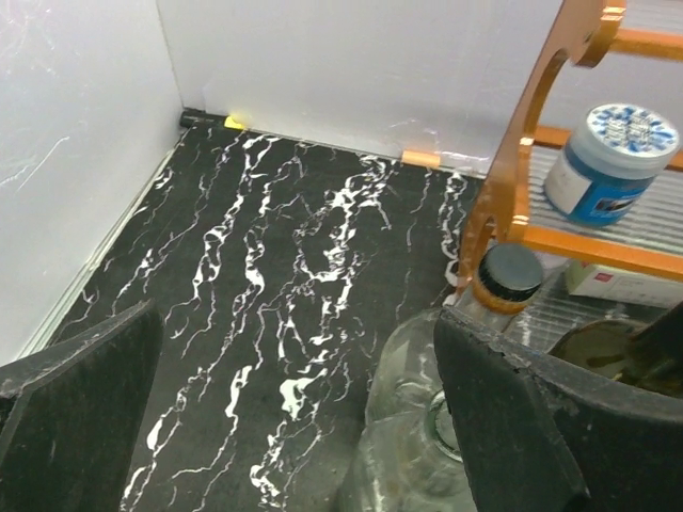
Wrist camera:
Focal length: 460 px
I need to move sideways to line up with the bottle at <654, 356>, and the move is 16.7 centimeters to the right.
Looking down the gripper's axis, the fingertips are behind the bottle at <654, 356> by 2.0 centimeters.
